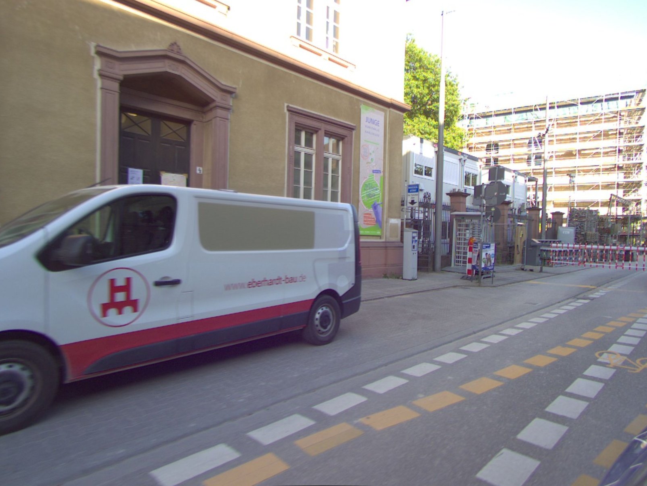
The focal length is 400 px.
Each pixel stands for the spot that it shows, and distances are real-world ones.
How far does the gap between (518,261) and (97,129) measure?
17.7 meters

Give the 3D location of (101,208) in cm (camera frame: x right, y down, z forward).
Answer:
(-190, -28, 344)

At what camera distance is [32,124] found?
691 centimetres

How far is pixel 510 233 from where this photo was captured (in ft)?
75.4

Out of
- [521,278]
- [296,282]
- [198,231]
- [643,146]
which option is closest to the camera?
[198,231]

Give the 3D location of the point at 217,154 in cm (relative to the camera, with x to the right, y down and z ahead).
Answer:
(-246, -198, 926)

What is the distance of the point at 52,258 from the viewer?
3.11 meters

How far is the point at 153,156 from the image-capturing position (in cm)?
910

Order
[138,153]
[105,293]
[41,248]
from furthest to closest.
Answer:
[138,153] → [105,293] → [41,248]

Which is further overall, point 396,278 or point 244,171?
point 396,278

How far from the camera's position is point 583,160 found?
5032 centimetres

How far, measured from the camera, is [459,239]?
17576 mm

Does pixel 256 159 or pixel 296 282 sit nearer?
pixel 296 282

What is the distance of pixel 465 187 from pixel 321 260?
17848 millimetres

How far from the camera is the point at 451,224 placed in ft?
59.6

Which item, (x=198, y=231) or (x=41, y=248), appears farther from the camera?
(x=198, y=231)

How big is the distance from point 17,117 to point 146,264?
17.1 ft

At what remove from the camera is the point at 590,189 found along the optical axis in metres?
49.8

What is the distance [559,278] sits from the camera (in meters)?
15.2

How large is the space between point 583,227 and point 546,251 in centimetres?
921

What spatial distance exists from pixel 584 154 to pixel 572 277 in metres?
43.5

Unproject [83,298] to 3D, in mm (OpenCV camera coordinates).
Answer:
(-1965, 435, 3302)

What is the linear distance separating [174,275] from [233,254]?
2.28 feet
